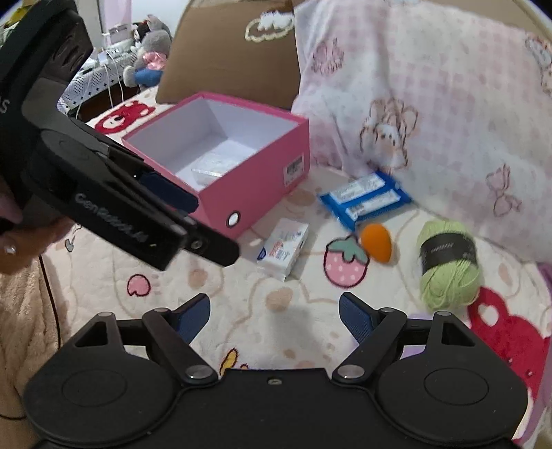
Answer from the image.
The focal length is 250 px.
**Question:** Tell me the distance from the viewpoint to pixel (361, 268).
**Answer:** Roughly 31.8 cm

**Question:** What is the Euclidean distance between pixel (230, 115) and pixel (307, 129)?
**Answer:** Roughly 19.3 cm

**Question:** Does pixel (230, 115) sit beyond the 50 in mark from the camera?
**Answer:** No

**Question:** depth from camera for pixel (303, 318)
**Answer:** Roughly 28.6 cm

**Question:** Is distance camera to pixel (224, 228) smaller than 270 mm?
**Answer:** No

